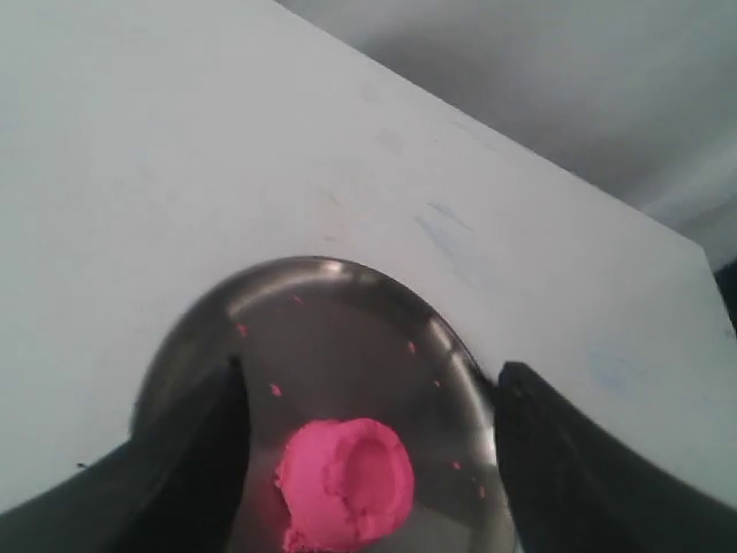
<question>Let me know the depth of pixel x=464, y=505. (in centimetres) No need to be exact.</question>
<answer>Roughly 38 centimetres from the viewpoint.</answer>
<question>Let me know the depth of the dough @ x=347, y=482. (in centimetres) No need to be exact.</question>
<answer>Roughly 30 centimetres from the viewpoint.</answer>
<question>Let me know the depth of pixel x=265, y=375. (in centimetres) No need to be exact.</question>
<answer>Roughly 35 centimetres from the viewpoint.</answer>
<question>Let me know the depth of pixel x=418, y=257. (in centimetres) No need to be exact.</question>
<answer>Roughly 49 centimetres from the viewpoint.</answer>
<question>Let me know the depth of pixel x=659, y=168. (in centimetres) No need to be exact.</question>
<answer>Roughly 84 centimetres from the viewpoint.</answer>
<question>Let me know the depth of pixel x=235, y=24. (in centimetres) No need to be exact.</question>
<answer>Roughly 52 centimetres from the viewpoint.</answer>
